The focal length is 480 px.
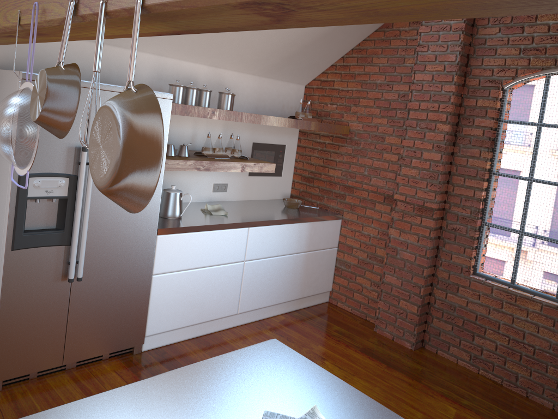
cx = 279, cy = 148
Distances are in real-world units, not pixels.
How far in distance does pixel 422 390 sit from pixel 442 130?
6.19ft

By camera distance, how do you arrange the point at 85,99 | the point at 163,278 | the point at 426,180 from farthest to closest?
1. the point at 426,180
2. the point at 163,278
3. the point at 85,99

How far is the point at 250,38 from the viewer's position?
396 centimetres

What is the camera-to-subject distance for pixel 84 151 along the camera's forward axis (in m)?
2.73

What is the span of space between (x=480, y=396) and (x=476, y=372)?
13.9 inches

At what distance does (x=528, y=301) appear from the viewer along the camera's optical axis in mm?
3386

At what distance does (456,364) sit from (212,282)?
1.99 m

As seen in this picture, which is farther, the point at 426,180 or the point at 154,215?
the point at 426,180

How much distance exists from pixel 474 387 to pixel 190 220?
2.35 m

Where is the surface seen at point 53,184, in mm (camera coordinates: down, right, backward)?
(196, -1261, -2683)

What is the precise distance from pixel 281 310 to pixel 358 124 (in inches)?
72.0

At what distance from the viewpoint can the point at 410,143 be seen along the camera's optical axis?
3.96m

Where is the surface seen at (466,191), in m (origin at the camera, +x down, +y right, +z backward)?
(0.33, 1.46, -3.73)

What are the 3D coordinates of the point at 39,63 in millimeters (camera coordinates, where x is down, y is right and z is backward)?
(-574, -1610, -3223)

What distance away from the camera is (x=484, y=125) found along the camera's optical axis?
144 inches

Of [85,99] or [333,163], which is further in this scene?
[333,163]

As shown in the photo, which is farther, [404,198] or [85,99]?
[404,198]

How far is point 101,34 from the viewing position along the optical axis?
1.06m

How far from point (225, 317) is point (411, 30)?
2848mm

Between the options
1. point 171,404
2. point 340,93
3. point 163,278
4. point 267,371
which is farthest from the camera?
point 340,93

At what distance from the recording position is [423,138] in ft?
12.8

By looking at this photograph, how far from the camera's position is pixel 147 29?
3.79ft

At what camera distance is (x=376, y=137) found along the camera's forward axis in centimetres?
436
